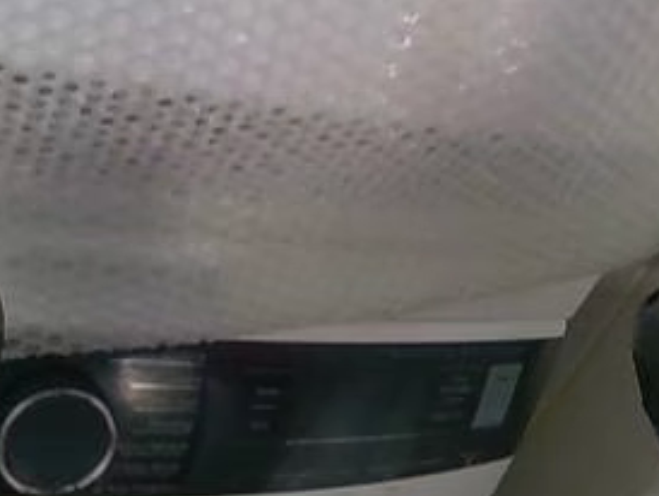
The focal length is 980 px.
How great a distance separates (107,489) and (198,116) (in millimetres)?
213

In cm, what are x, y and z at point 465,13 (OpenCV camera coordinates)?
(4.2, -7.4, 30.6)

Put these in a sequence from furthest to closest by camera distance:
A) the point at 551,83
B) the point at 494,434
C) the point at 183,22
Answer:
1. the point at 494,434
2. the point at 551,83
3. the point at 183,22

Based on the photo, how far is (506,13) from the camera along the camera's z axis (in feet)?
1.03

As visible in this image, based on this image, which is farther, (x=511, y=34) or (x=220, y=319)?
(x=220, y=319)

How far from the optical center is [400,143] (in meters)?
0.34

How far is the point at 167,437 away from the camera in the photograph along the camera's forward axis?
1.447 feet

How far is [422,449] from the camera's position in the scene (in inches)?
21.03

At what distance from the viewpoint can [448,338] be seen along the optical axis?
0.50 meters

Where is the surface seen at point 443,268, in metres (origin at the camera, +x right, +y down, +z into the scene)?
(0.046, 0.008, 0.408)

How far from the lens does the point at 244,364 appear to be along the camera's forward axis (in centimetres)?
44.2

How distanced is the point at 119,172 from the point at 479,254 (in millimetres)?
167

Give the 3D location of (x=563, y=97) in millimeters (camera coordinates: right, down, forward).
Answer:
(83, -54, 355)

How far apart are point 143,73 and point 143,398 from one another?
183mm

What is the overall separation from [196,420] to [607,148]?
21.3 centimetres

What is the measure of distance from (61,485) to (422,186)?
0.684 feet

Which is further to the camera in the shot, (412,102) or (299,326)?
(299,326)

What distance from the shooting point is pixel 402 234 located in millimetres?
375

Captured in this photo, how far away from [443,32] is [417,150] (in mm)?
47

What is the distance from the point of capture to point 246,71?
0.961 feet

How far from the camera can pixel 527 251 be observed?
0.43 metres

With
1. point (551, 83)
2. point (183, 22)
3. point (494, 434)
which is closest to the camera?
point (183, 22)
